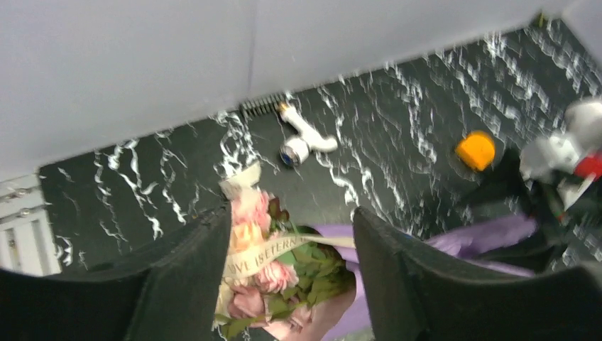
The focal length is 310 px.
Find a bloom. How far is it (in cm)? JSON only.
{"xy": [277, 277], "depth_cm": 33.9}
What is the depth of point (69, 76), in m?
0.308
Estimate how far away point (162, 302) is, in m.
0.074
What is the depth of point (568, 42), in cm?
70.4
